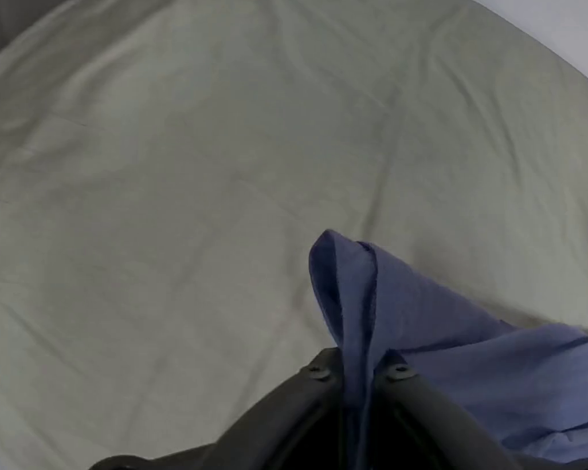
Question: Work out how far the surface at column 196, row 114 is from the camera's viewpoint.
Answer: 0.305 metres

Question: Say the depth of the surface at column 316, row 216.
Answer: 0.278 metres

Question: Between the surface at column 398, row 54 and the surface at column 521, row 8, what's closest to the camera?
Answer: the surface at column 398, row 54

